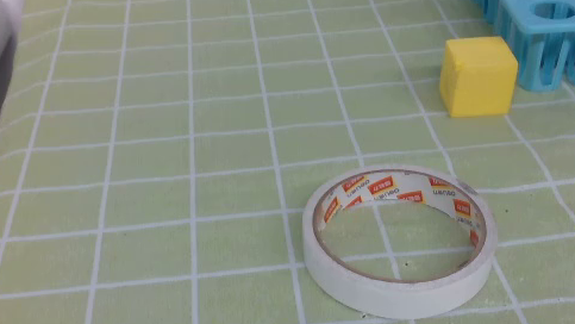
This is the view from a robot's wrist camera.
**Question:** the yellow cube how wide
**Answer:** about 4.8 centimeters

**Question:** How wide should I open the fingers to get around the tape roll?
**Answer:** about 9.3 centimeters

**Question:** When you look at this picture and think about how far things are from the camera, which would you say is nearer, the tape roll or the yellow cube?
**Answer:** the tape roll

